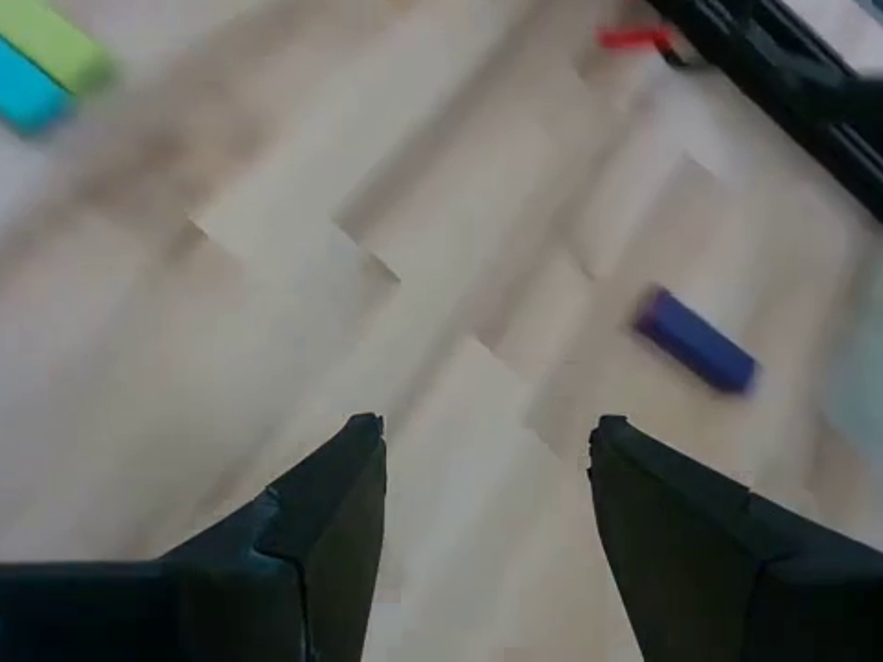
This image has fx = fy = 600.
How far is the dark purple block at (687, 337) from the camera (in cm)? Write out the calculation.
True size ≈ 7.7 cm
Edges: (640, 302), (751, 384)
Apparent size = √((751 - 640)² + (384 - 302)²) = 138 px
Depth = focal length × true size / apparent size = 600 × 7.7 / 138 = 33.5 cm
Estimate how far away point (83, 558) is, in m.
0.218
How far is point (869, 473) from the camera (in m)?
0.363
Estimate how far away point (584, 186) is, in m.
0.343
